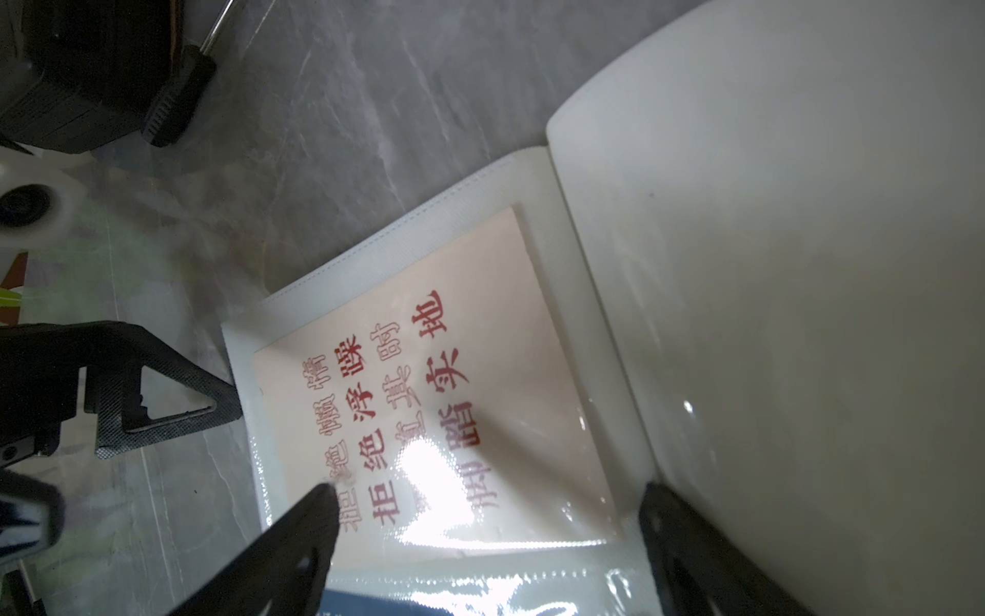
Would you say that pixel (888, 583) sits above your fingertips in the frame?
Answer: no
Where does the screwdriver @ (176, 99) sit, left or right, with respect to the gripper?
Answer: left
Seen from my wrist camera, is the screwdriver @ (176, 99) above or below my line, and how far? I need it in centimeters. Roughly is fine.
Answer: 10 cm up
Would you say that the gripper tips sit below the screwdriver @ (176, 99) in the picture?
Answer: yes
